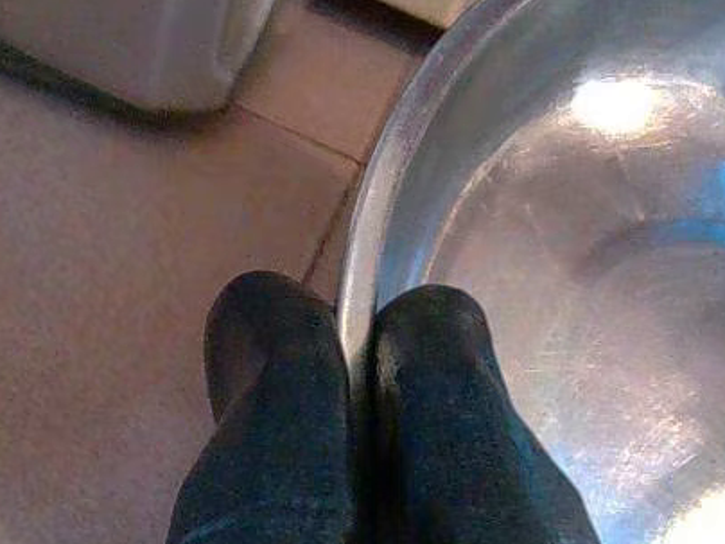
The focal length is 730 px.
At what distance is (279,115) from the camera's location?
0.231 metres

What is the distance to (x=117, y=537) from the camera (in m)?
0.119

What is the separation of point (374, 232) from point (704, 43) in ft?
0.303

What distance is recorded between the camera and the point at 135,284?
16.0cm

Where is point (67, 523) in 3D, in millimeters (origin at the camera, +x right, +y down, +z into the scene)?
(-50, 43, 118)

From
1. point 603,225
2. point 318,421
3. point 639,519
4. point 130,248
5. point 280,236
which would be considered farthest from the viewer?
point 280,236

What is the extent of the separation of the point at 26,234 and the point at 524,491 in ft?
0.446

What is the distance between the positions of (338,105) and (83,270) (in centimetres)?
12.1

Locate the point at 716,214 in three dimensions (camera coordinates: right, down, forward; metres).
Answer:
(0.074, -0.012, 0.157)

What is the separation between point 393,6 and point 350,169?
106 mm

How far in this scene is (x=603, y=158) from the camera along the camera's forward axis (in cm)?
15.0

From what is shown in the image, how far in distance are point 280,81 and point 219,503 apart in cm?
20.5

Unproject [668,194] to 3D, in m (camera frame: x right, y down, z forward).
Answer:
(0.062, -0.016, 0.154)

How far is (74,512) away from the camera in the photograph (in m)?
0.119

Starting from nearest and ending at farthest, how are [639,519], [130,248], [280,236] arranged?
1. [639,519]
2. [130,248]
3. [280,236]

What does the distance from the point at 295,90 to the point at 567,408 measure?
0.156m

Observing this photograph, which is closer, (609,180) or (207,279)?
(609,180)

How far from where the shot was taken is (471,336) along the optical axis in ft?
0.282

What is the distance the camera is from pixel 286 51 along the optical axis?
0.856ft

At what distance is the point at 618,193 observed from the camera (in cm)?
15.0

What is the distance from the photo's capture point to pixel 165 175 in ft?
0.633

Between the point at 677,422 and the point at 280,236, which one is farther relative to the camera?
the point at 280,236

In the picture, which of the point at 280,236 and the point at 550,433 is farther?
the point at 280,236
